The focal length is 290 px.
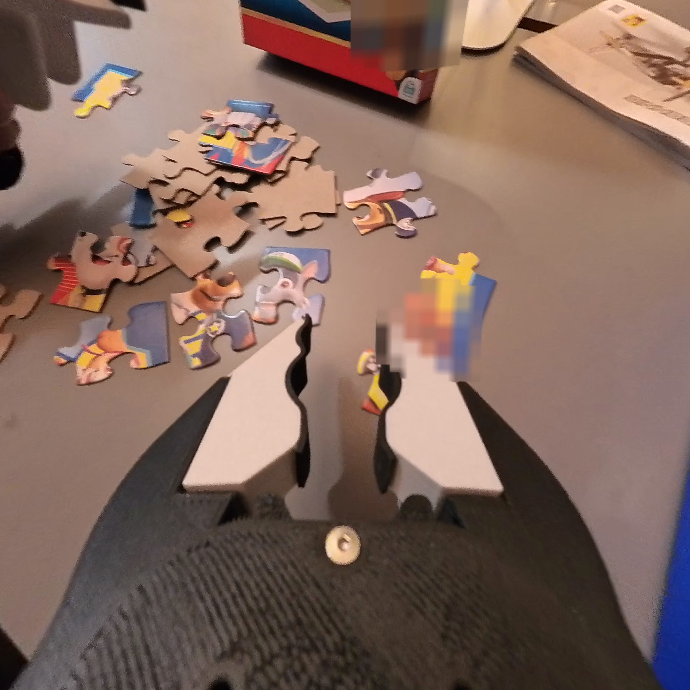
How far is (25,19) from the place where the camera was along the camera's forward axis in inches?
5.31

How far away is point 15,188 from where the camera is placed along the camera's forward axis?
241mm

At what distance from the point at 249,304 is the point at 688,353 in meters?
0.268

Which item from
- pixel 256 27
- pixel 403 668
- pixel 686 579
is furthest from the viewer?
pixel 256 27

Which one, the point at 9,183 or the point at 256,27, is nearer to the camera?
the point at 9,183

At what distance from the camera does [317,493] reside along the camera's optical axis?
0.154 meters

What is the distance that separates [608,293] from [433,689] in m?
0.229

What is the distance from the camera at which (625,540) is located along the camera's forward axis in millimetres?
140

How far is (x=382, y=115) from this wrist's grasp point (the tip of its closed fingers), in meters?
0.211

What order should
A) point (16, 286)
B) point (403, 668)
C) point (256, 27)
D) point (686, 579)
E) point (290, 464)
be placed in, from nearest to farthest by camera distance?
point (403, 668) → point (290, 464) → point (686, 579) → point (16, 286) → point (256, 27)

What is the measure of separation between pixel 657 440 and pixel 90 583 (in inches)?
9.23

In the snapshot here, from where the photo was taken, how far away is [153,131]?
10.13 inches

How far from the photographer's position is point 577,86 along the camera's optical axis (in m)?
0.244

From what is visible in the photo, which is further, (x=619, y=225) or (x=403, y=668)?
(x=619, y=225)

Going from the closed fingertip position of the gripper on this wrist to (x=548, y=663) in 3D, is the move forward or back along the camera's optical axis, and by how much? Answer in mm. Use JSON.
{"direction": "back", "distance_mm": 114}

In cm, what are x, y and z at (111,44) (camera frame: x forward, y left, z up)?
(30.5, 24.6, 31.7)

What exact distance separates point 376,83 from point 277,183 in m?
0.120

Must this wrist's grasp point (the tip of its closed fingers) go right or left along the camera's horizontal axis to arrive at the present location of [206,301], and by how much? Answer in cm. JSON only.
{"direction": "left", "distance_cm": 9.4}

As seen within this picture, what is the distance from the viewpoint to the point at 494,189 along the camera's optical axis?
0.715ft

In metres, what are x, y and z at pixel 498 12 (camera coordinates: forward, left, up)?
(0.287, -0.152, 0.331)

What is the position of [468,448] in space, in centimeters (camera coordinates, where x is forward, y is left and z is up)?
(7.1, -3.0, -2.5)

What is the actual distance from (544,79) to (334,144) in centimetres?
19.9

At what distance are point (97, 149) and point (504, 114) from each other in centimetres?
35.1

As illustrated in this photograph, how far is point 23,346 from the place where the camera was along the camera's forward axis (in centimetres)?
19.2

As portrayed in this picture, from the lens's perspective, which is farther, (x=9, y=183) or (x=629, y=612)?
(x=9, y=183)

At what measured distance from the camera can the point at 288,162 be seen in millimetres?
234

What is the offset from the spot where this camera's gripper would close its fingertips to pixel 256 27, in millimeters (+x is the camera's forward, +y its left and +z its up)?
(104, 78, 267)
